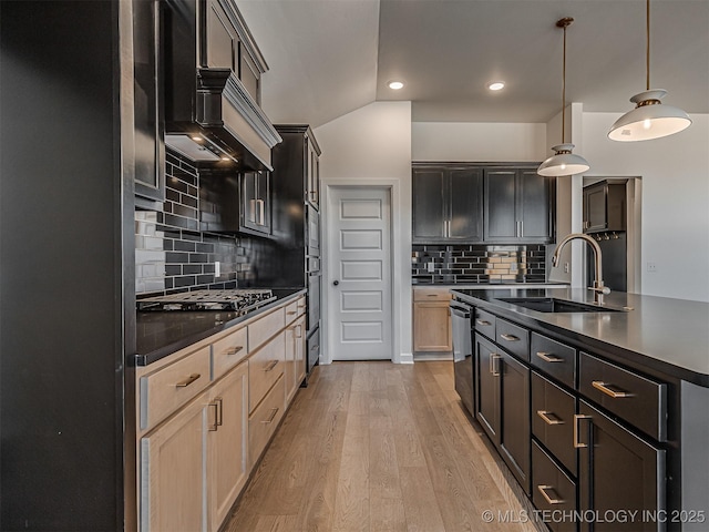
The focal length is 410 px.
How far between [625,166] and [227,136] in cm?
499

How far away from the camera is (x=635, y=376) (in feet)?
3.49

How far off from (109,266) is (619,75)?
472 centimetres

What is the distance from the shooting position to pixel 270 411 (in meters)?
2.33

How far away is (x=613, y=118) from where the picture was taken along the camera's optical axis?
16.2ft

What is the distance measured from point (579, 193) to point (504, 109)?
1.30 m

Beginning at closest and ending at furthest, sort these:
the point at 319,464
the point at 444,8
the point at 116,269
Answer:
the point at 116,269 → the point at 319,464 → the point at 444,8

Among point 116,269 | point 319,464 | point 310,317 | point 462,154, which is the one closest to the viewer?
point 116,269

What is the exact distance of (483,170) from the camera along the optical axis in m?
4.83

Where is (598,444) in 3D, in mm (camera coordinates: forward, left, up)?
(1264, -762, -558)

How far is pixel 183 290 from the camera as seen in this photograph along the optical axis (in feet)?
8.20

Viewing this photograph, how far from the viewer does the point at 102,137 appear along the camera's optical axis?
3.18 feet

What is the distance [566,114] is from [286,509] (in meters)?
4.89

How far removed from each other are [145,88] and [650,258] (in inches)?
223

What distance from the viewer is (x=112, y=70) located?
973 mm

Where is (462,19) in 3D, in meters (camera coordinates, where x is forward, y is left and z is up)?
(3.00, -0.80, 1.83)

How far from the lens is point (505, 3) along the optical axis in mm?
2812

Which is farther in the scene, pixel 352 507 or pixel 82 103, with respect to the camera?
pixel 352 507

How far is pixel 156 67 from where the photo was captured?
61.7 inches

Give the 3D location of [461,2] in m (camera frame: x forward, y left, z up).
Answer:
(2.80, -0.74, 1.82)

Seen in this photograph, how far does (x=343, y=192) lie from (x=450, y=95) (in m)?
1.55

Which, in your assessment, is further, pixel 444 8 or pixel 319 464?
pixel 444 8

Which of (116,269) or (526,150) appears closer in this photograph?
(116,269)
